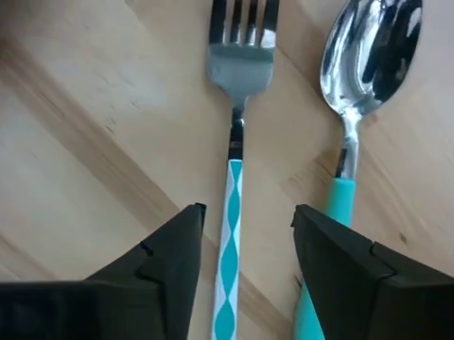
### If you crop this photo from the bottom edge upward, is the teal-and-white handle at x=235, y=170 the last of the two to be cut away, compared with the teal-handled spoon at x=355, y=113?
No.

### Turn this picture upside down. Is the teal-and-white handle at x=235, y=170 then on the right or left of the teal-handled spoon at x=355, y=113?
Right.

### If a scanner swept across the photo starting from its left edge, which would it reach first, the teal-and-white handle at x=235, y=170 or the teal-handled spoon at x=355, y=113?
The teal-and-white handle.

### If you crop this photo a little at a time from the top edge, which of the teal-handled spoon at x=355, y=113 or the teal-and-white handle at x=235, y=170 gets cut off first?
The teal-handled spoon.

